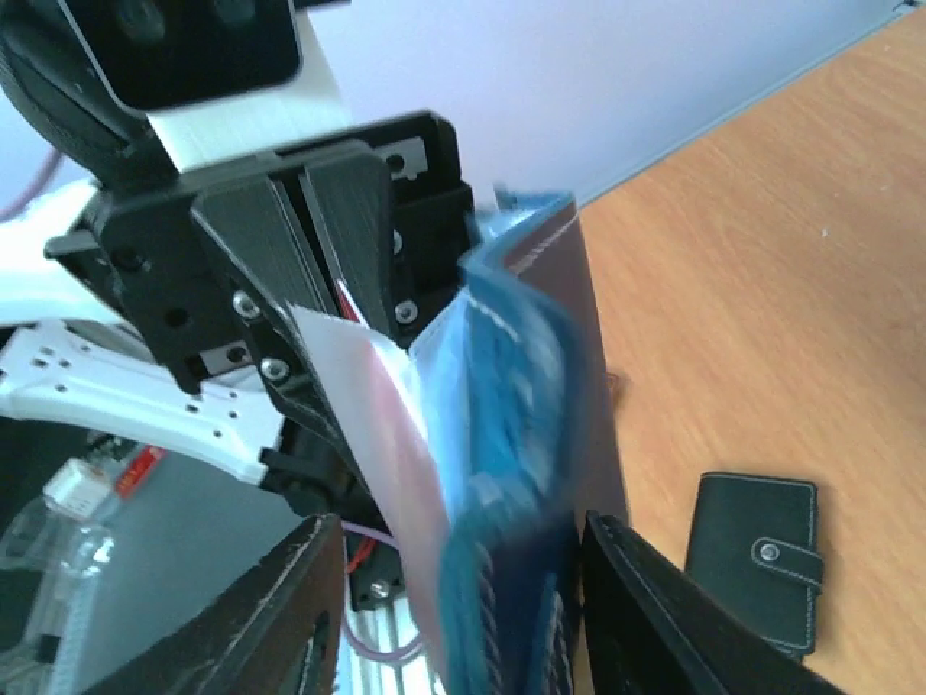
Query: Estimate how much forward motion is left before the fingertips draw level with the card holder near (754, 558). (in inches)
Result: approx. 7.5 in
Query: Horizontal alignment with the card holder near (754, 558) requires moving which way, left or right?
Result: right
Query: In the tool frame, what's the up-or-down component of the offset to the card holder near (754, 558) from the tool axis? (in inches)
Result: 8.0 in down
